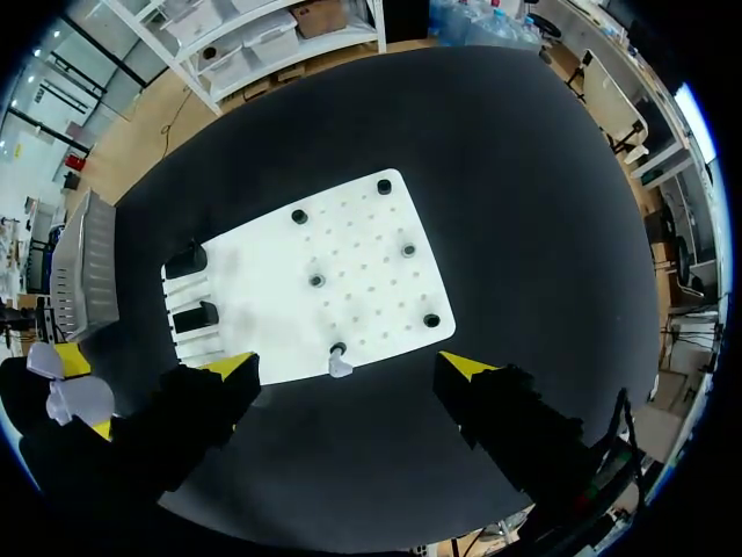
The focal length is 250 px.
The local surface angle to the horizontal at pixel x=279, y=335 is 0°.
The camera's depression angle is 84°.
